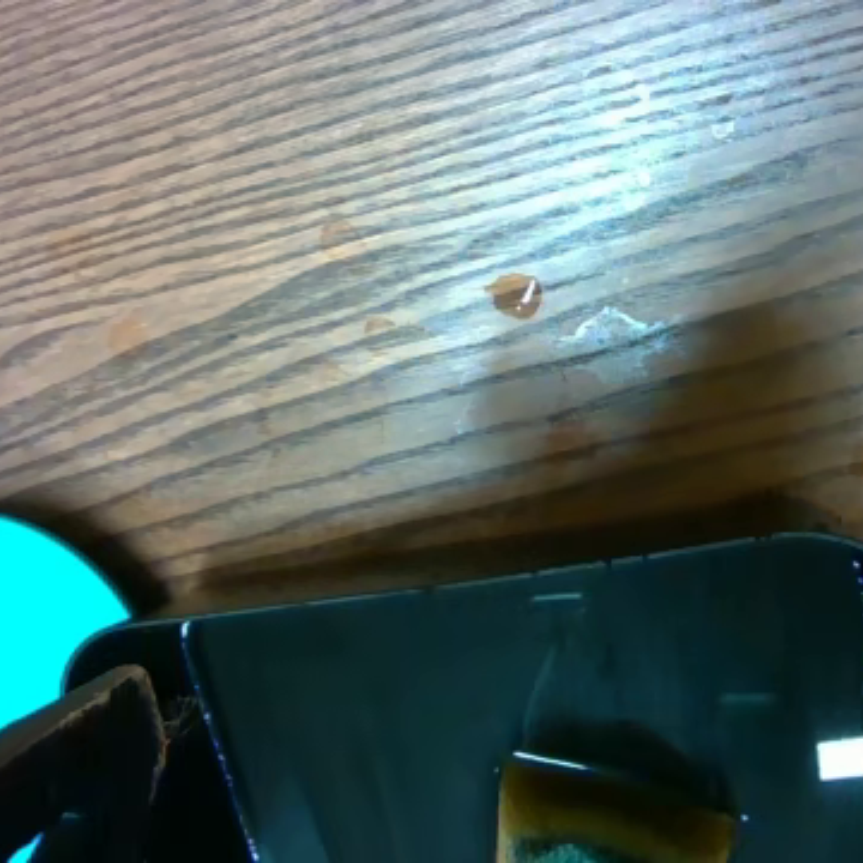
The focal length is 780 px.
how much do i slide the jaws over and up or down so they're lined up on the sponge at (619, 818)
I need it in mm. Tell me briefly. 21 millimeters right and 85 millimeters down, then it's aligned.
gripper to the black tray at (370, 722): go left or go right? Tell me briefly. Left, no doubt.
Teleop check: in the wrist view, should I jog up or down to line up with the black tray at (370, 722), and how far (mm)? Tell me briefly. Estimate: 85 millimeters down.
